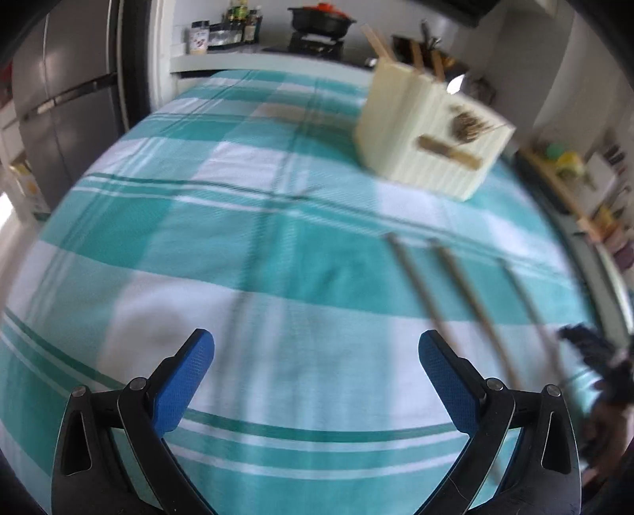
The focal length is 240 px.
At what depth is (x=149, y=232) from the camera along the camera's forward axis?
0.509ft

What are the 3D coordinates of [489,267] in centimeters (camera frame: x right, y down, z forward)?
(18.2, 0.5, 20.8)

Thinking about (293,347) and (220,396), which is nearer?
(220,396)

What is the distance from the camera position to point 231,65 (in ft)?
1.534

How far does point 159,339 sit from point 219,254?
7.0cm

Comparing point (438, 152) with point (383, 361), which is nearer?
point (383, 361)

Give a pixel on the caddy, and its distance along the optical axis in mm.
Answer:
(428, 131), 200 mm

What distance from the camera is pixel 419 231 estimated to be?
214mm

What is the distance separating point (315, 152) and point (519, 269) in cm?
28.5

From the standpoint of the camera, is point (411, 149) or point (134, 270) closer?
point (134, 270)

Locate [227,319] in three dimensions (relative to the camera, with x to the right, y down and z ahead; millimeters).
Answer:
(-51, 33, 133)

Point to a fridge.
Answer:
(71, 103)

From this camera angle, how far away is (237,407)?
105mm

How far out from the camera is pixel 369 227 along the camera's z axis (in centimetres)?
20.2

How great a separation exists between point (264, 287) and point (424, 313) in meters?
0.113

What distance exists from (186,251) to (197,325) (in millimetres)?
56

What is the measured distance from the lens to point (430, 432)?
11.1 cm

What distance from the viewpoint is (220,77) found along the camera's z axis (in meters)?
0.439

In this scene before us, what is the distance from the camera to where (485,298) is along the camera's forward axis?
182mm
